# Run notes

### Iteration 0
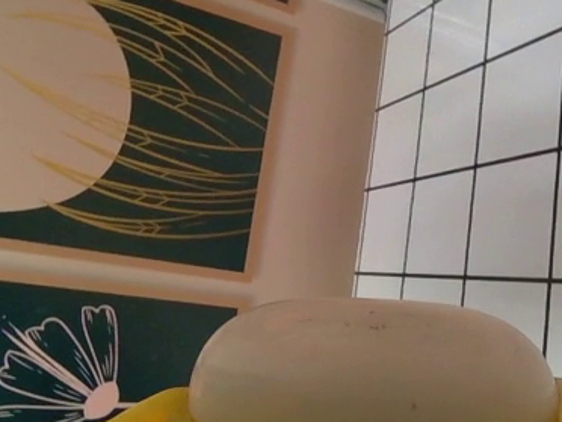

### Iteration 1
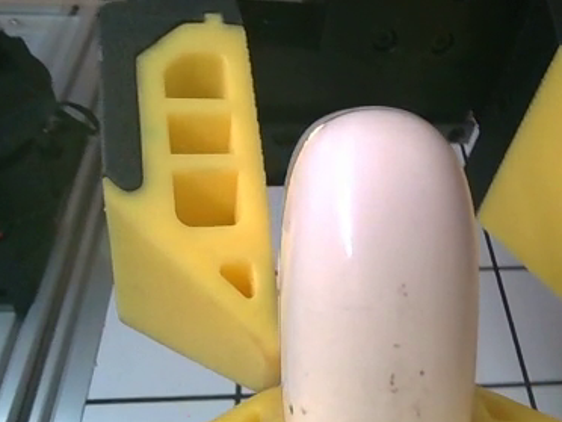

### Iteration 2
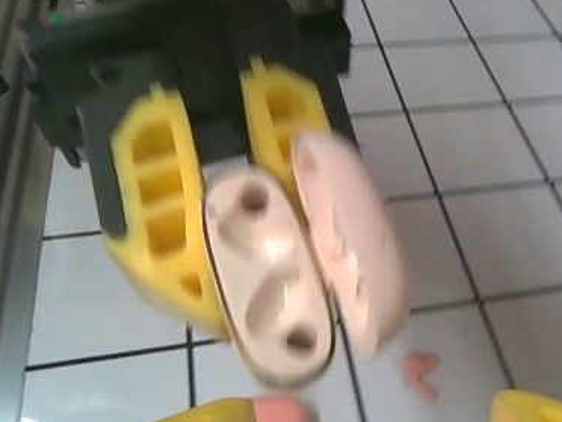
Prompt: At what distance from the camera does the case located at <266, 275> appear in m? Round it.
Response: approximately 0.14 meters

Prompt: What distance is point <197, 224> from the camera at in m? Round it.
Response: approximately 0.15 meters

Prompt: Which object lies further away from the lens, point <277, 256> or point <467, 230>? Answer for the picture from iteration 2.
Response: point <467, 230>

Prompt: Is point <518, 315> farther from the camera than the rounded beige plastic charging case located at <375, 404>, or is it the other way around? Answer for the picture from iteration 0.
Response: point <518, 315>

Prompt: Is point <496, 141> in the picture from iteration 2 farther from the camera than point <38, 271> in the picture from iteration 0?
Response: no

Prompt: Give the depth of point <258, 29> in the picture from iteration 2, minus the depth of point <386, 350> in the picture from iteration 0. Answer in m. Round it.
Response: 0.09 meters

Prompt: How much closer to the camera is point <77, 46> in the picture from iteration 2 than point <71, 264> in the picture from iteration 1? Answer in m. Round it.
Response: 0.31 meters

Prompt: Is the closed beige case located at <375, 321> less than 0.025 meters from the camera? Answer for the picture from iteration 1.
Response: no

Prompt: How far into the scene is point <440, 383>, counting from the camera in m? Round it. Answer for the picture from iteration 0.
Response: approximately 0.07 meters

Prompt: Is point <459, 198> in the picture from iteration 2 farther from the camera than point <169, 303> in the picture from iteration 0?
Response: no

